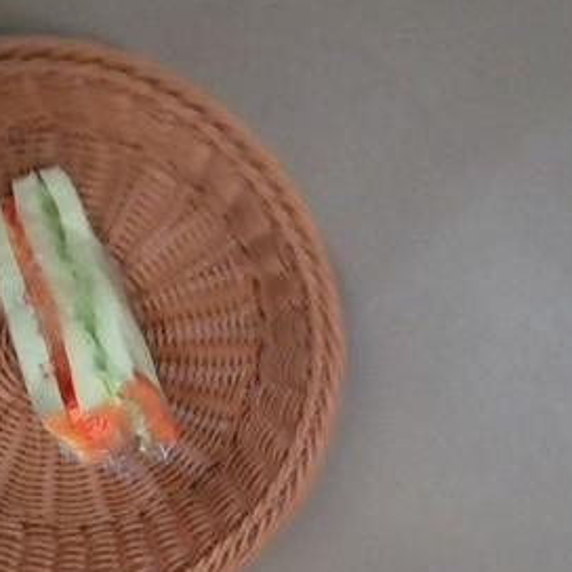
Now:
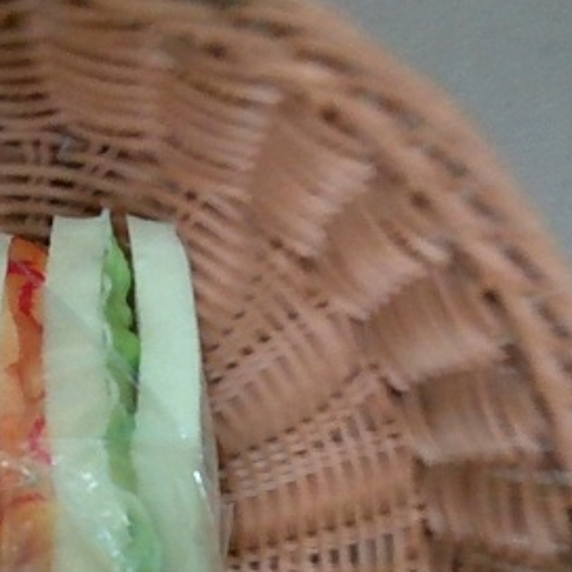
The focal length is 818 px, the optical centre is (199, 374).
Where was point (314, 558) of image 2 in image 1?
[192, 278]
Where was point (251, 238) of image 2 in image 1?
[109, 144]
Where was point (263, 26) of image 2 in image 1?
[65, 57]
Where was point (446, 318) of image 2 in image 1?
[193, 144]
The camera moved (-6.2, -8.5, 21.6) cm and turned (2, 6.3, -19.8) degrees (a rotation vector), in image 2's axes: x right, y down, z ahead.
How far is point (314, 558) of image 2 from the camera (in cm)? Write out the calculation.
In image 1: (192, 278)
Lens distortion: small
Corrected for the turn = (192, 278) rotated by (-2, -6.3, 19.8) degrees = (132, 294)
Disparity in y = 294 - 558 = -264 px
Pixels from centre = 294 - 374 = -80 px
Depth = (focal length · move down - pixels from centre · move ahead) / disparity = (818 · (-8.5) - (-80) · 21.6) / (-264) = (-6953 - (-1728)) / (-264) = -5225 / (-264) = 19.8 cm
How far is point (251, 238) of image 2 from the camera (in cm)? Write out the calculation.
In image 1: (109, 144)
Lens distortion: small
Corrected for the turn = (109, 144) rotated by (-2, -6.3, 19.8) degrees = (99, 139)
Disparity in x = 99 - 251 = -152 px
Pixels from centre = 99 - 199 = -100 px
Depth = (focal length · move right - pixels from centre · move ahead) / disparity = (818 · (-6.2) - (-100) · 21.6) / (-152) = (-5071.6 - (-2160)) / (-152) = -2911.6 / (-152) = 19.2 cm
